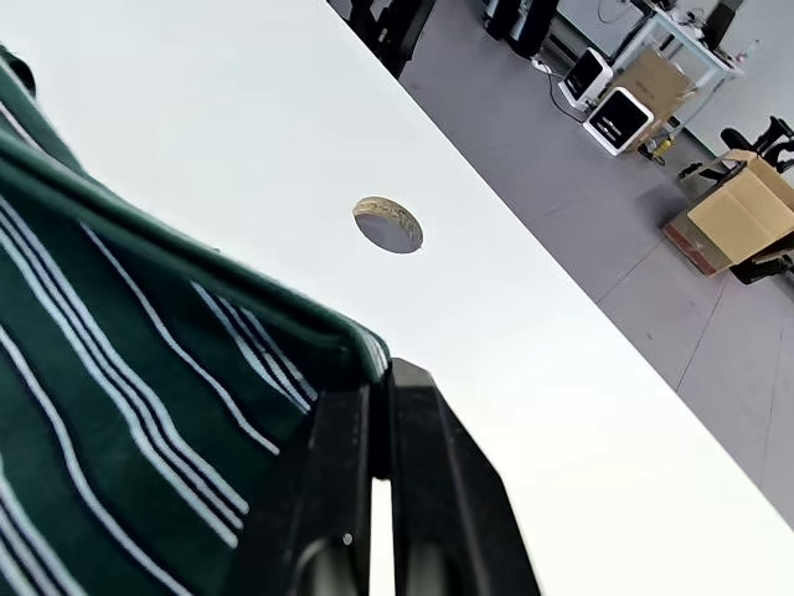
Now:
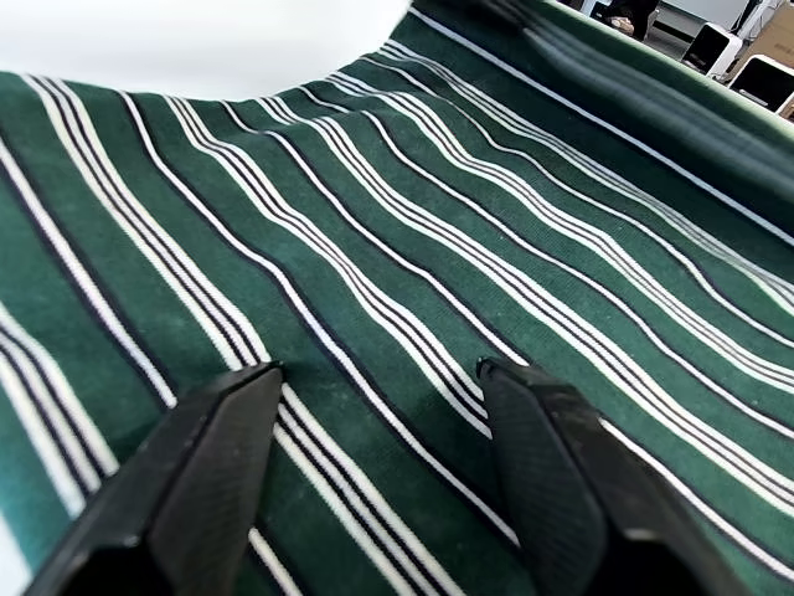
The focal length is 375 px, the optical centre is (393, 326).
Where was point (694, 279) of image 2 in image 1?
moved
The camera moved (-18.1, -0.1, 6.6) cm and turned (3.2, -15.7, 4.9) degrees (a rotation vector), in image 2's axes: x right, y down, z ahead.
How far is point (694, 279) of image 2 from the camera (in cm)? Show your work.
Match in image 1: it moved, so can't triangulate
Depth ≈ 14.5 cm
